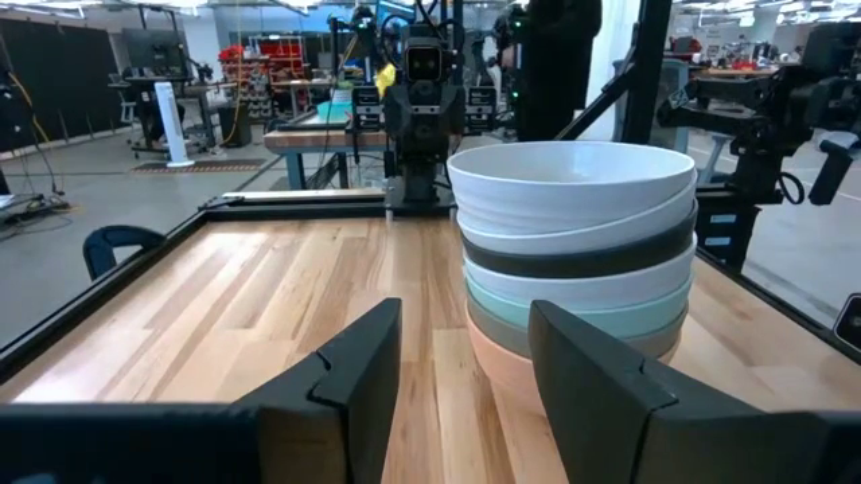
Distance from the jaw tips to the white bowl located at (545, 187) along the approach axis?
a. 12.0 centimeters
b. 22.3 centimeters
a
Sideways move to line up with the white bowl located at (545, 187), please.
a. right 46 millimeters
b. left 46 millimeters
a
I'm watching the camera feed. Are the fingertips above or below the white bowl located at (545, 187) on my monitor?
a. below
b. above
a
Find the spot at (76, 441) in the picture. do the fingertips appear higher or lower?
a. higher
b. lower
a
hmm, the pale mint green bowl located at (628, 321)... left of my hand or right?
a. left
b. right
b
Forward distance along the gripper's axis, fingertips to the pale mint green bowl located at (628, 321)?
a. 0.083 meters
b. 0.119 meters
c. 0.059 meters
b
